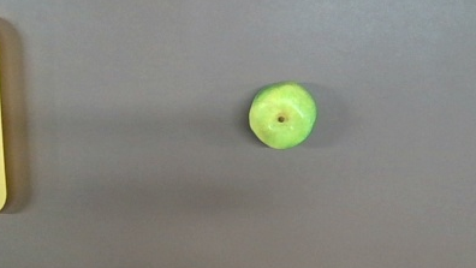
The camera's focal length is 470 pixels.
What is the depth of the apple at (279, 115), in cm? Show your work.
Physical span ≈ 7.6 cm
Endpoints: (249, 115), (316, 115)
Span in pixels = 316 − 249 = 67 px
Depth = focal length × physical span / span in pixels = 470 × 7.6 / 67 = 53.3 cm
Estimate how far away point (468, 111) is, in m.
0.569
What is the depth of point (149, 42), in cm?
58.0
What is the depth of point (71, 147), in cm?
61.6
